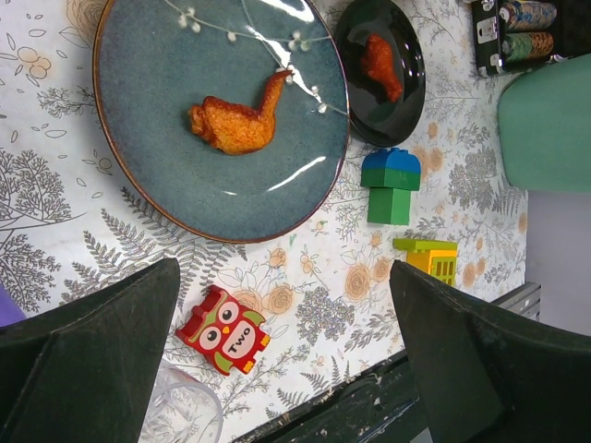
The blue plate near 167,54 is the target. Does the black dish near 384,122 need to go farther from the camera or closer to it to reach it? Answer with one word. closer
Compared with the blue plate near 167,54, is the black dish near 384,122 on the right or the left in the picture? right
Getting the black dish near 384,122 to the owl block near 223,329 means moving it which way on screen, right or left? left
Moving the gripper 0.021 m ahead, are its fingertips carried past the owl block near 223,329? no
